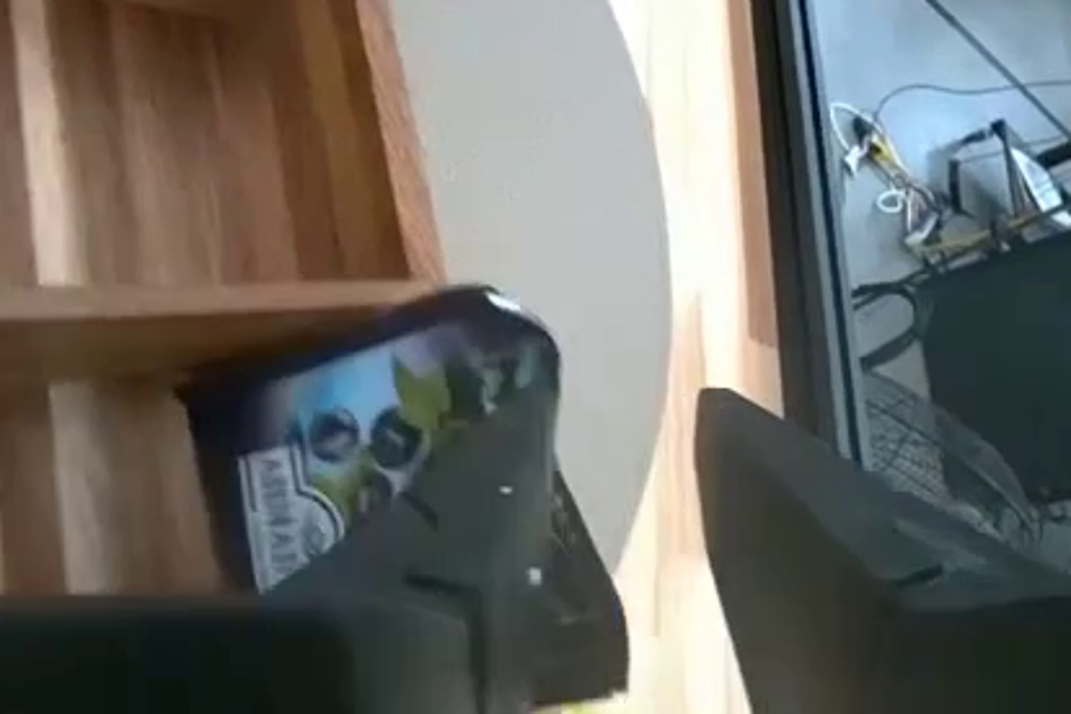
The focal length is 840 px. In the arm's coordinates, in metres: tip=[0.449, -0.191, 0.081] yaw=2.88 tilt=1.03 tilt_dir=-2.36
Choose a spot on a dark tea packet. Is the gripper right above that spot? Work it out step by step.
Dark tea packet: pixel (368, 443)
Going straight down, the gripper lands at: (322, 523)
Error right in the image ≈ -0.013 m (as if seen from straight overhead; perspective puts the point's pixel right of the landing spot)
Error up in the image ≈ 0.005 m
Image right, in the arm's axes = (cos(yaw), sin(yaw)) = (cos(2.88), sin(2.88)) = (-0.966, 0.259)
Image up, in the arm's axes = (-sin(yaw), cos(yaw)) = (-0.259, -0.966)
Move = error right × image right + error up × image up = -0.013 × (-0.966, 0.259) + 0.005 × (-0.259, -0.966) = (0.011, -0.008) m
New position = tip + move = (0.449, -0.191) + (0.011, -0.008) = (0.460, -0.199) m
Distance to move = √(0.011² + (-0.008)²) = 0.014 m
Lined up (within 0.02 m)? 0.014 < 0.02, so yes
